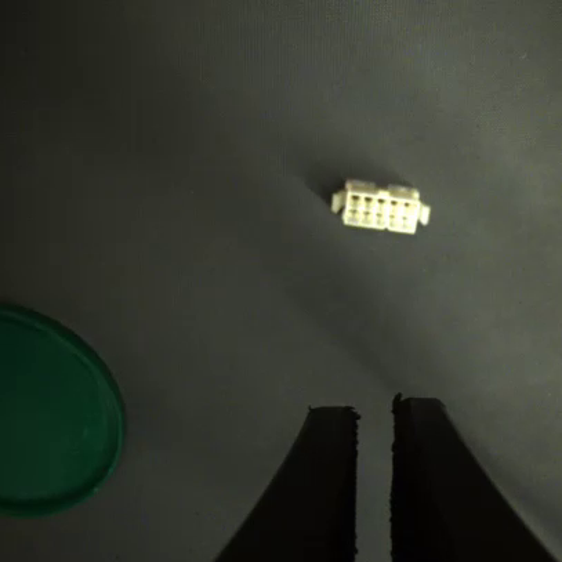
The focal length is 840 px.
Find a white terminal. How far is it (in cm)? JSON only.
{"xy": [367, 206], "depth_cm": 25.9}
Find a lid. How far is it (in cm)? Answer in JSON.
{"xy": [25, 401], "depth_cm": 28.2}
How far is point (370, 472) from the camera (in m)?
0.29
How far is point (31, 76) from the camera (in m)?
0.25
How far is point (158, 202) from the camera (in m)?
0.26
